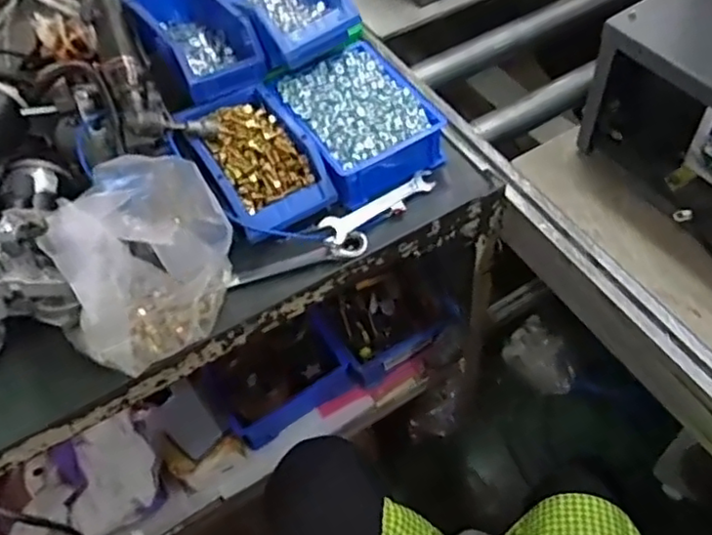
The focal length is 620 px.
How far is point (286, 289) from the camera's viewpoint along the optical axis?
0.705 m

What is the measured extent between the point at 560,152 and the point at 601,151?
0.164ft

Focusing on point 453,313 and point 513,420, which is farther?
point 513,420

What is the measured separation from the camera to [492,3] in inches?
52.82

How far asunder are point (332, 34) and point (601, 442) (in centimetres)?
95.5

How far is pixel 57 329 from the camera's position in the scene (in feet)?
2.268

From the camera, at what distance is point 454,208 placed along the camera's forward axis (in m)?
0.763

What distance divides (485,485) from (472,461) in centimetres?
5.8

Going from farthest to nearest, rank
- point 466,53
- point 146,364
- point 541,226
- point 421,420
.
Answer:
point 421,420
point 466,53
point 541,226
point 146,364

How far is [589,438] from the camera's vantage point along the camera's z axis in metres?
1.246

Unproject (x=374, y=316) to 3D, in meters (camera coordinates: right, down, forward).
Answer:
(0.035, 0.088, 1.097)

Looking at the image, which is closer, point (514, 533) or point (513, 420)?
point (514, 533)

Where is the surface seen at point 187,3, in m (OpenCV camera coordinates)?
(-0.212, -0.336, 0.848)

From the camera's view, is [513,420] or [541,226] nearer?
[541,226]

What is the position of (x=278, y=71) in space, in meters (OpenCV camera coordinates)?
(-0.093, -0.243, 0.808)

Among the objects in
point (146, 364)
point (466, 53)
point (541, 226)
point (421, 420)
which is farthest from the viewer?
point (421, 420)

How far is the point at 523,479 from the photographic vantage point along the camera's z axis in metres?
1.273

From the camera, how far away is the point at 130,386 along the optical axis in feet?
2.112

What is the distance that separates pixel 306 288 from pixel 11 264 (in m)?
0.283

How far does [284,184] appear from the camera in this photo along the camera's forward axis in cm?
72.4

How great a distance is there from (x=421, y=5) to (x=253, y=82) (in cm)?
37.4

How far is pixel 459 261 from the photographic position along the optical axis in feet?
3.431

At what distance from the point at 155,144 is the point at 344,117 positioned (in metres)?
0.218
